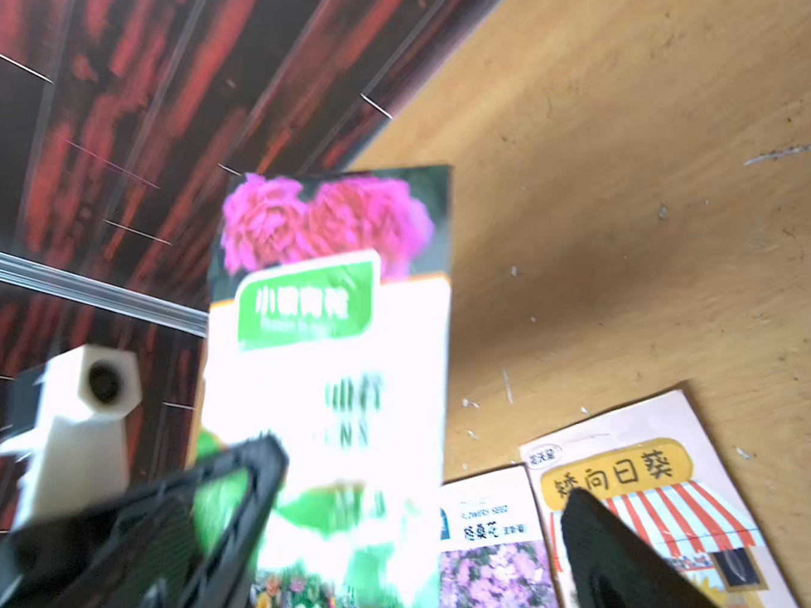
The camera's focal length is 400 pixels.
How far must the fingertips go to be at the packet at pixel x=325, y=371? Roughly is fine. About 6 centimetres straight-line.
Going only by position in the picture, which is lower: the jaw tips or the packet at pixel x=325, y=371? In the picture, the jaw tips appear lower than the packet at pixel x=325, y=371.
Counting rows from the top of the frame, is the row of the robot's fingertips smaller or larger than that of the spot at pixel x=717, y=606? The row number is smaller for the robot's fingertips.
